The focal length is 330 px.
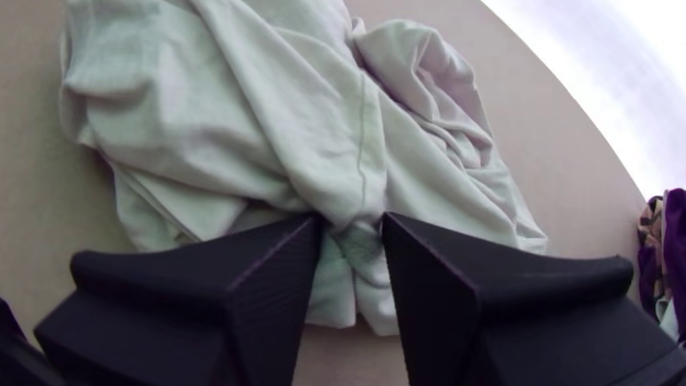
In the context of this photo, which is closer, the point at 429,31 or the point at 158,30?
the point at 158,30

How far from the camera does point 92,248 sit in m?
0.101

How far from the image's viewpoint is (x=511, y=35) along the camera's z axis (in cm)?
35.4

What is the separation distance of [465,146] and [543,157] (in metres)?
0.141

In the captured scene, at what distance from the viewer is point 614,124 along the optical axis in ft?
1.206

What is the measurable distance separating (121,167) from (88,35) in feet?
0.199

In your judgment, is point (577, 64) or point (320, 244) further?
point (577, 64)

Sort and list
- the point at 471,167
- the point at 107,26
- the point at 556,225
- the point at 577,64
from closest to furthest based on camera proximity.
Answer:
the point at 107,26, the point at 471,167, the point at 556,225, the point at 577,64

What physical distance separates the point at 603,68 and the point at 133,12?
543 millimetres

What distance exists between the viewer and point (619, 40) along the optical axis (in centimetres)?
31.1

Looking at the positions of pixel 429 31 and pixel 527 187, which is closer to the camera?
pixel 429 31

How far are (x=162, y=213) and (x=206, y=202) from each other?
16 mm

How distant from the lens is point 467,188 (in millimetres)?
128

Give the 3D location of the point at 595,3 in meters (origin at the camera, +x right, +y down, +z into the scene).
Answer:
(0.367, -0.254, 0.311)

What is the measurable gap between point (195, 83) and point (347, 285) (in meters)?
0.085

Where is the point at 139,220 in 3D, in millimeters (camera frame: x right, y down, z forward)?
(-71, 13, 100)

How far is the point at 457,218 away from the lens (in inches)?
5.07

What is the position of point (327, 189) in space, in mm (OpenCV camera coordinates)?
(-5, -1, 97)

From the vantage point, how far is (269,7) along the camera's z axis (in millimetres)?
120

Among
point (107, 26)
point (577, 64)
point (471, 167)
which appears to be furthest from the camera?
point (577, 64)

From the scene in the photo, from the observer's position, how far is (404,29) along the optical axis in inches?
4.86

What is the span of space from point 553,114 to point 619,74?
0.203 metres

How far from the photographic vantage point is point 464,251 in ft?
0.207
